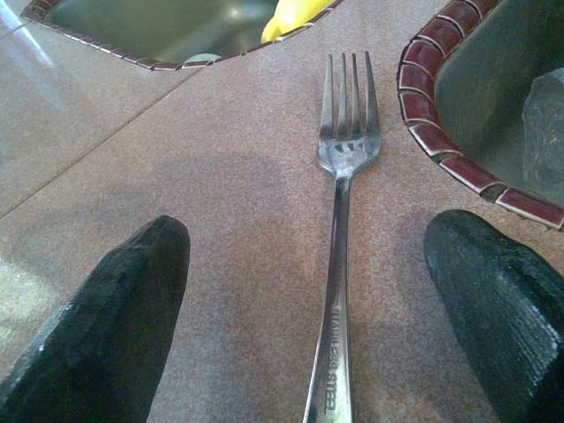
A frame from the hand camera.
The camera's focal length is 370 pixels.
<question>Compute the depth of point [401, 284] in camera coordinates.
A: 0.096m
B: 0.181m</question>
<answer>A</answer>
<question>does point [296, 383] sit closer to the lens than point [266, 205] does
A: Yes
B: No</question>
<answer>A</answer>
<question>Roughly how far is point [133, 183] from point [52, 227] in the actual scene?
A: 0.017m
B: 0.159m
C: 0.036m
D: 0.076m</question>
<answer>C</answer>
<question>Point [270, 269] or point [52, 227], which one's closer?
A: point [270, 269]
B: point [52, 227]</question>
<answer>A</answer>
